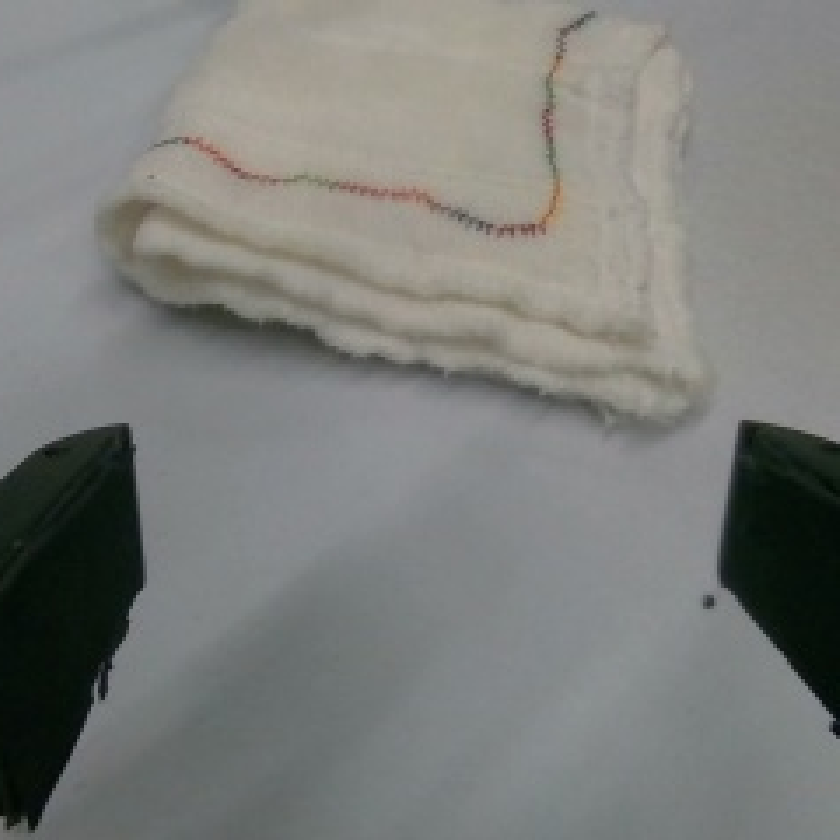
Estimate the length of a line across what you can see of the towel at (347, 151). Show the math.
True span ≈ 13.6 cm
Edges: (168, 108), (679, 232)
Span in pixels = √((679 − 168)² + (232 − 108)²) = 526 px
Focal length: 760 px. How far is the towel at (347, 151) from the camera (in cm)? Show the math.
Distance = focal length × true span ÷ span in pixels = 760 × 13.6 ÷ 526 = 19.7 cm
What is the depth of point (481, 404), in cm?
17.4
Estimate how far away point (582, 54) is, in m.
0.226
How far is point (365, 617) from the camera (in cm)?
14.4
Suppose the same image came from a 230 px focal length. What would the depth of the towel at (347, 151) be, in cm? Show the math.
Distance = focal length × true span ÷ span in pixels = 230 × 13.6 ÷ 526 = 5.9 cm
